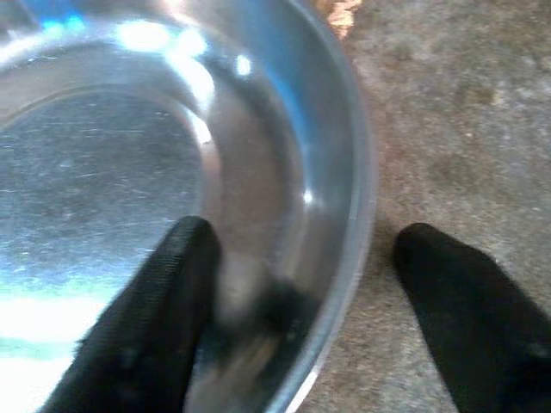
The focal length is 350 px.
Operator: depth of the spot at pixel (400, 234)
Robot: 95 millimeters.
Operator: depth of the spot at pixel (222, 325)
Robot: 95 millimeters.
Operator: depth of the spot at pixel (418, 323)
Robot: 87 millimeters.
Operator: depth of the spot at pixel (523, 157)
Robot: 112 millimeters.
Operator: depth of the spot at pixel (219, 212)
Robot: 111 millimeters.
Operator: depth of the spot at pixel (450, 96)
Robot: 125 millimeters.
